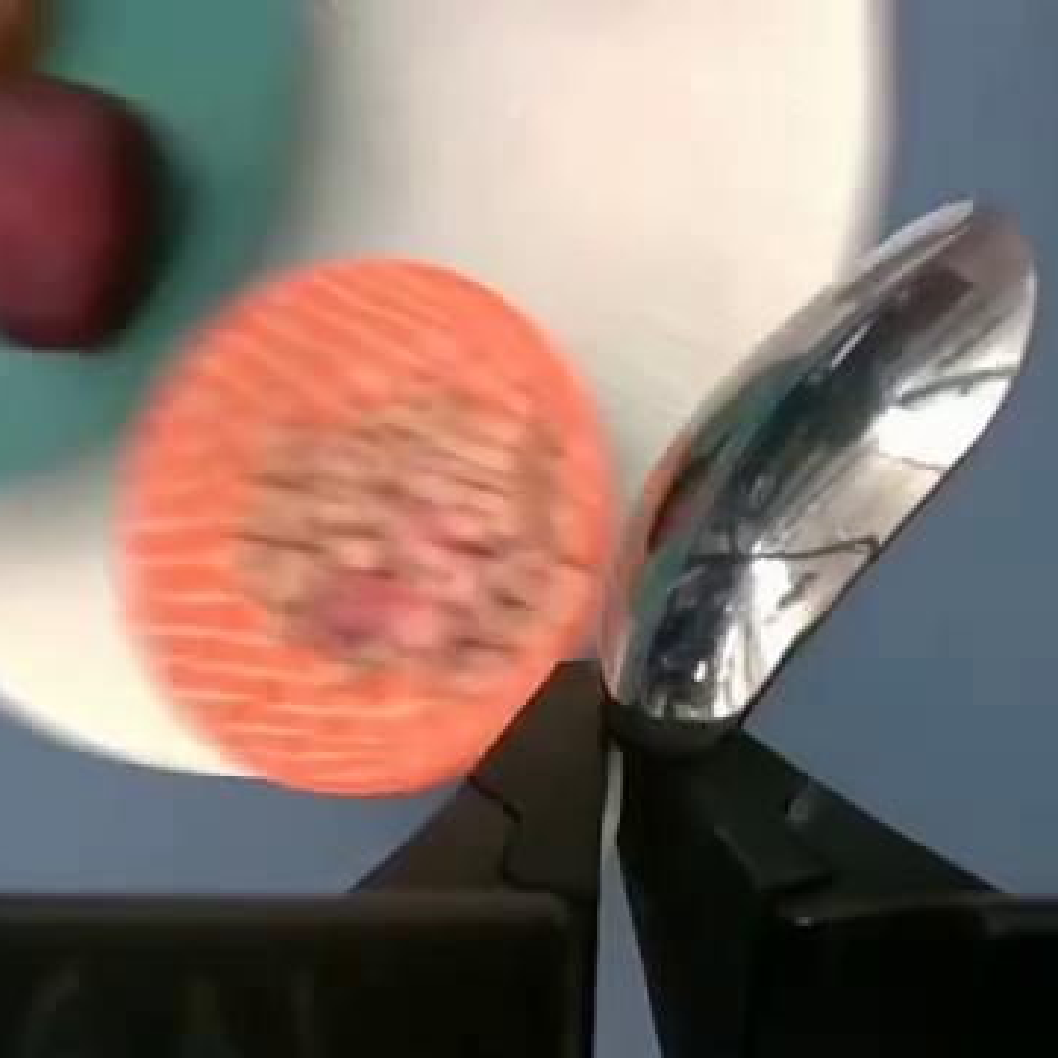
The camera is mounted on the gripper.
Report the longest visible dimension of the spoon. approx. 2.1 in
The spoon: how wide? approx. 0.8 in
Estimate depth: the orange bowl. approx. 8.2 in
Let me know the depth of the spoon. approx. 3.1 in
